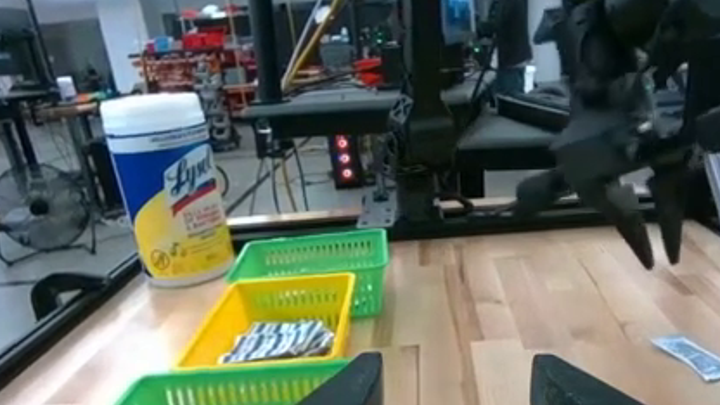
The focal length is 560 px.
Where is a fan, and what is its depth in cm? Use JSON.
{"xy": [40, 201], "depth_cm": 341.2}
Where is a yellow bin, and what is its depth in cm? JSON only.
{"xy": [308, 296], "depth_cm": 56.5}
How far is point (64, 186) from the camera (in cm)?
342.9
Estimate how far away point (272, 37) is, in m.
1.197
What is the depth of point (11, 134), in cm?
341.1
